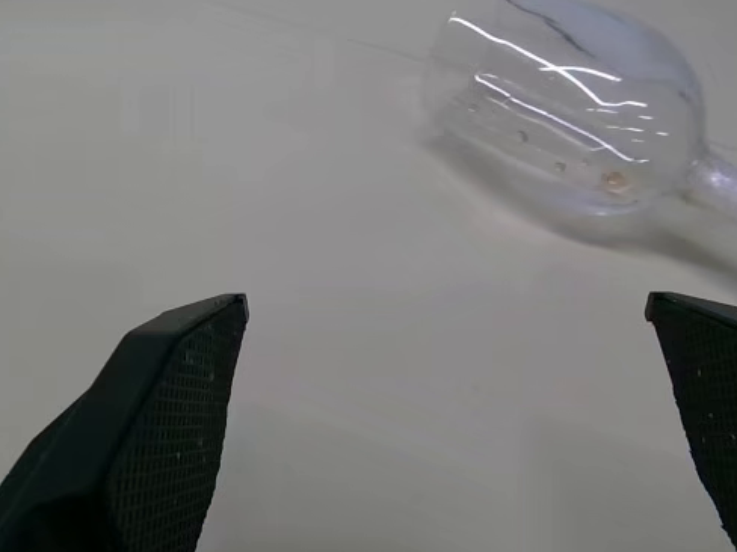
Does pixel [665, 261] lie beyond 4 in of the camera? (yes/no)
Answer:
yes
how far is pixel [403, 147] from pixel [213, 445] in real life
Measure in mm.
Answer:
194 mm
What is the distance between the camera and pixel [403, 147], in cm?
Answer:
25.7 cm
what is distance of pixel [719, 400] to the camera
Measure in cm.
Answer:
8.1 cm
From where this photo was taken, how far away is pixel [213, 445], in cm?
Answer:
8.4 cm
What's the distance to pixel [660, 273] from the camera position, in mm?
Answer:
211 mm
